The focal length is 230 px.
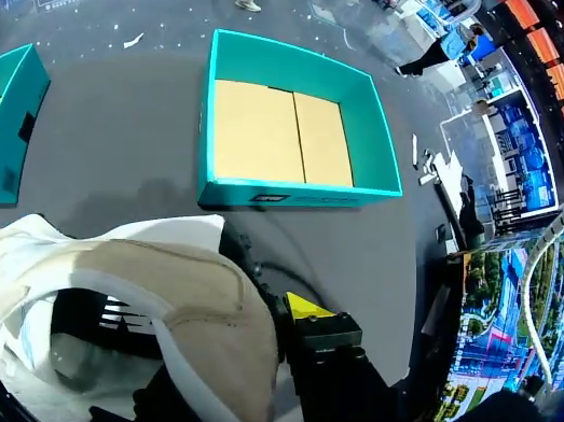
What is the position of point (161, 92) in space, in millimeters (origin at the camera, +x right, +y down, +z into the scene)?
(-243, -246, 374)

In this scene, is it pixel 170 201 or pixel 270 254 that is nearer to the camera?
pixel 170 201

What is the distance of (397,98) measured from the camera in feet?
7.207

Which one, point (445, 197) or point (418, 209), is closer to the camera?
point (418, 209)

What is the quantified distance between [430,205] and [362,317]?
2.194 meters

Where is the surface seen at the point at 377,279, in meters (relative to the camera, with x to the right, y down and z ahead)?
(0.252, 0.177, 0.541)

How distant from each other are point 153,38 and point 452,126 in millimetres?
4311

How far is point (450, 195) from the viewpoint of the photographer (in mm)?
2373

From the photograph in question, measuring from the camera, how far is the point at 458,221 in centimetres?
238.8

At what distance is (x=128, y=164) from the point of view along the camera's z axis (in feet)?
1.094

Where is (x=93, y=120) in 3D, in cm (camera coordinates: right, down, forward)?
(-36.3, -18.1, 30.5)

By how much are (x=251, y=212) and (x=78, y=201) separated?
0.330 metres

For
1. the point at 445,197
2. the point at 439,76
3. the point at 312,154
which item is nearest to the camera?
the point at 312,154

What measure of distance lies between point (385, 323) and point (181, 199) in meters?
0.598

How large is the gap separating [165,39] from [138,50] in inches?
2.94

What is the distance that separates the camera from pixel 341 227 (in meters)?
0.508

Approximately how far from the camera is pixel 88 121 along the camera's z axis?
0.300m

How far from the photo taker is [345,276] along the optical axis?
49.3 centimetres

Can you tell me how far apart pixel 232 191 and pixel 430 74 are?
465.6 centimetres

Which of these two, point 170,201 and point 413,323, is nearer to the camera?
point 170,201

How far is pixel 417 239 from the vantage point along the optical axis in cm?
191.3

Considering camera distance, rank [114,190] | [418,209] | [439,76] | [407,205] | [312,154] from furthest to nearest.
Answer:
[439,76] > [418,209] > [407,205] > [312,154] > [114,190]

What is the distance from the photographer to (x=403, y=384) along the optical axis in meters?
1.633
